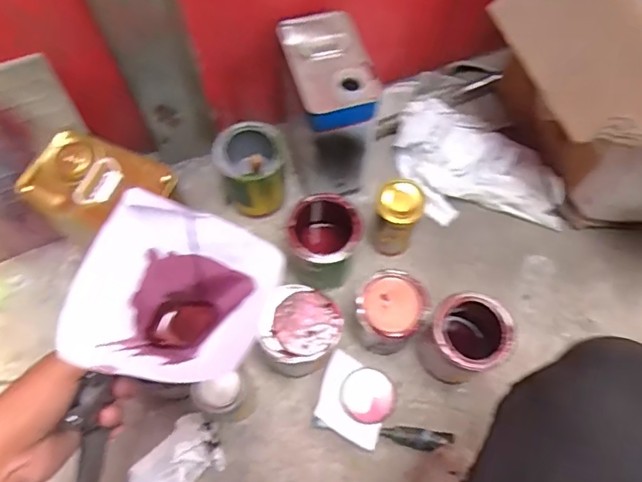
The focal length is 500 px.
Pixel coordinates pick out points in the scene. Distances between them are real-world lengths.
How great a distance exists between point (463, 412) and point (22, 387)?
57.7 centimetres

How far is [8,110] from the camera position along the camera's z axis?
63.4 centimetres

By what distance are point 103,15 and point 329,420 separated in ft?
1.955

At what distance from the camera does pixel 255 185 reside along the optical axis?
741 mm

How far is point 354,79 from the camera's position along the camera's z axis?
2.189 ft

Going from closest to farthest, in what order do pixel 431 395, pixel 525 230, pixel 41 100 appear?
pixel 41 100 < pixel 431 395 < pixel 525 230

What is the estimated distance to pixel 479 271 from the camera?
0.824 metres

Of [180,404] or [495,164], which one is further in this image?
[495,164]

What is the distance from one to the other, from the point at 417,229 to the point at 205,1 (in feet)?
1.546

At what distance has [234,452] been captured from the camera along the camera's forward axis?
2.325ft

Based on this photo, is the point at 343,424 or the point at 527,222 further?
the point at 527,222

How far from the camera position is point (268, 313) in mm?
634

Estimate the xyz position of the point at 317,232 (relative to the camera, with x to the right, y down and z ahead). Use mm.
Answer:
(-6, -13, 806)

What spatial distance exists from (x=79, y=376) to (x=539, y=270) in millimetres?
694

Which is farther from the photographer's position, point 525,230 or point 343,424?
point 525,230

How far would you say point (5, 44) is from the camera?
1.123 meters

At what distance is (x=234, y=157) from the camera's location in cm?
77.2

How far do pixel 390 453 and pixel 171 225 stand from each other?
53.9cm

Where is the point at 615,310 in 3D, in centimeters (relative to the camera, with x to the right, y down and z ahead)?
(47.1, 11.2, 79.4)

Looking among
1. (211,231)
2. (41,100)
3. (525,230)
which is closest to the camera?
(211,231)

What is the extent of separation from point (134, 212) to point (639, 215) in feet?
2.492

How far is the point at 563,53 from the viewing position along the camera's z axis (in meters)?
0.658

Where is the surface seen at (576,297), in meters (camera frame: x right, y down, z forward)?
(0.408, 0.090, 0.792)
